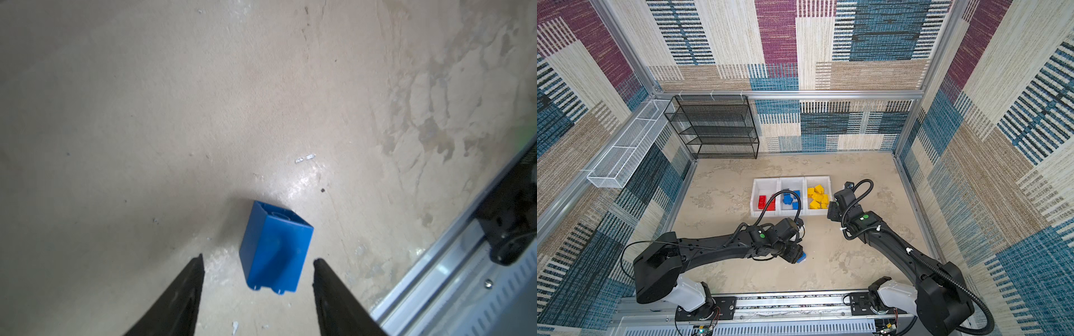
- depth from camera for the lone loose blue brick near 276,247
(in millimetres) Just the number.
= 109
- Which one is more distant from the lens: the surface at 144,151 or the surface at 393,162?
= surface at 393,162
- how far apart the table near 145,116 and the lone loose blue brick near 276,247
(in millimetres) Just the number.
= 110
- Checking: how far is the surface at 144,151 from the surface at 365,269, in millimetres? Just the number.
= 194
